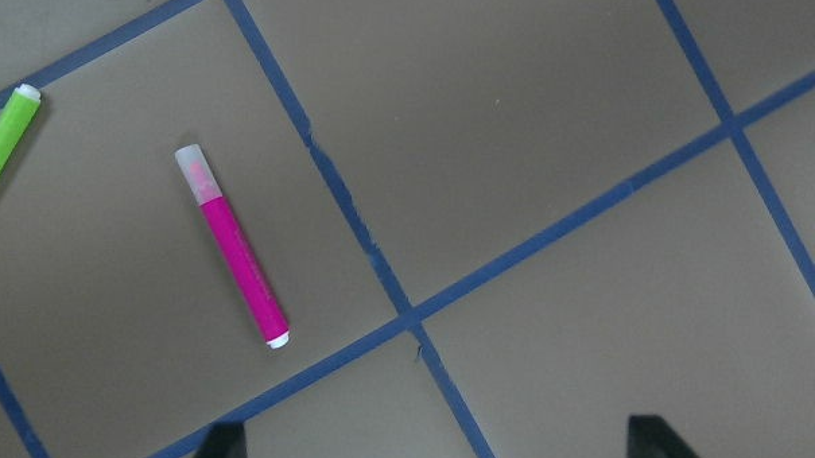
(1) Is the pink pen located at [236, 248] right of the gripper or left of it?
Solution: left
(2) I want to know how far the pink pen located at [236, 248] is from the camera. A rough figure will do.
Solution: ~38 cm
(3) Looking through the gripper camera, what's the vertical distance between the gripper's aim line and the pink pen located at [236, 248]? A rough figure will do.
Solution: up 1 cm
